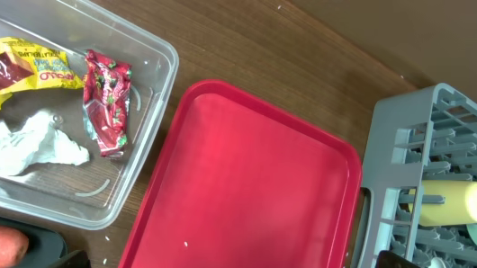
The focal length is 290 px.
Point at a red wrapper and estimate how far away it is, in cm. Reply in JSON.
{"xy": [107, 77], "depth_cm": 33.0}
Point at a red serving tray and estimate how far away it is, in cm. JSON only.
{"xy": [233, 255], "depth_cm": 38.0}
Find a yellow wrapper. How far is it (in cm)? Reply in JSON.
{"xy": [4, 67], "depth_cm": 26.7}
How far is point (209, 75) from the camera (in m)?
0.40
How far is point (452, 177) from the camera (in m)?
0.45
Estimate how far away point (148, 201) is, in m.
0.34
